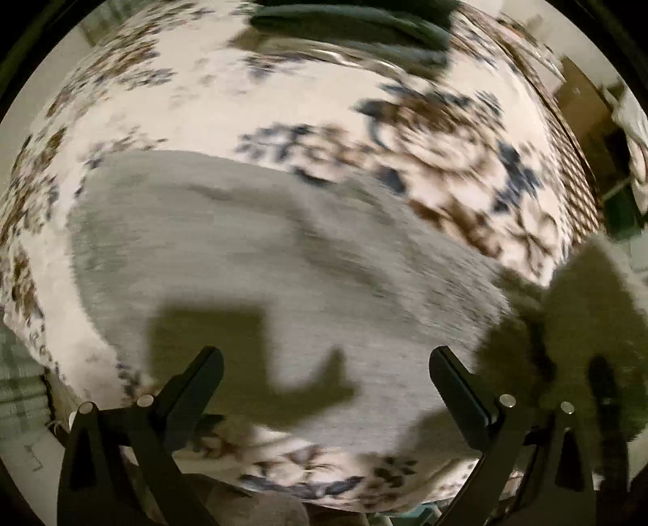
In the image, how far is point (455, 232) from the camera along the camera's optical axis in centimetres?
23.8

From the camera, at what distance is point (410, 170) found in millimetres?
254

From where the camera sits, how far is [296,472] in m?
0.23

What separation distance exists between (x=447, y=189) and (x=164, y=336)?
362mm

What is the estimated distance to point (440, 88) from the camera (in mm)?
292

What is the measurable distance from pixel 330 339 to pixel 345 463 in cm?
17.1

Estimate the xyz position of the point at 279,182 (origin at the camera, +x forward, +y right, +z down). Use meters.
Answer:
(0.245, -0.046, -0.097)

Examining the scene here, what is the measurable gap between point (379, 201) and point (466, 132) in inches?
8.03

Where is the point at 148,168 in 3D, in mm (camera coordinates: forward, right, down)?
(252, -240, -144)

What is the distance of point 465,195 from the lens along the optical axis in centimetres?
24.7

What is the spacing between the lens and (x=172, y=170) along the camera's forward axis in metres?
0.25

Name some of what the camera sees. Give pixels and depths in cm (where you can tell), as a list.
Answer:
- floral bedspread [283,101]: 27.0 cm
- grey fleece pants [251,259]: 23.0 cm
- dark folded garment [352,24]

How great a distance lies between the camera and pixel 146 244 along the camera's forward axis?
0.23 m

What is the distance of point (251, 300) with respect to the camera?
0.743 feet

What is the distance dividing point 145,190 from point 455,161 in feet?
1.32
